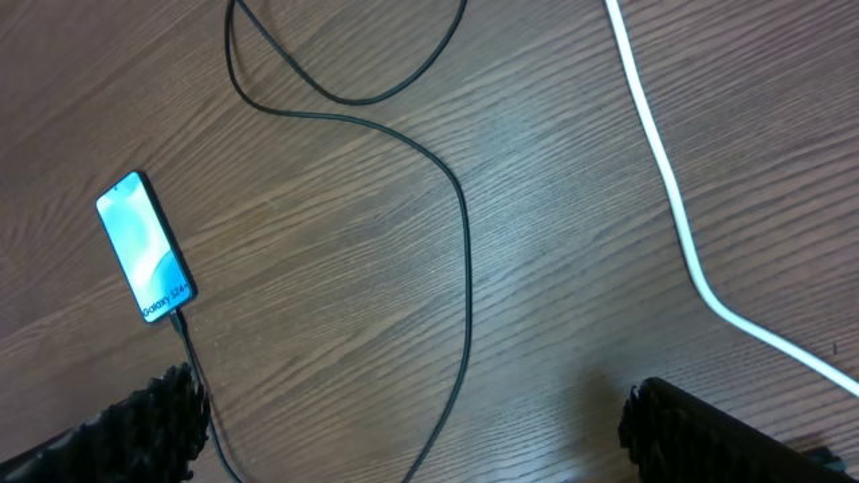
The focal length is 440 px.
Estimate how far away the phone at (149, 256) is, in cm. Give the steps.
True span ~ 15.7 cm
Edges: (116, 182), (172, 309)
Span in pixels = sqrt((172 - 116)**2 + (309 - 182)**2) = 139 px
Depth = focal length * true span / span in pixels = 440 * 15.7 / 139 = 49.7 cm
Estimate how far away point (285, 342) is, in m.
0.434
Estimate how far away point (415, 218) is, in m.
0.395
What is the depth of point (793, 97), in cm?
31.4
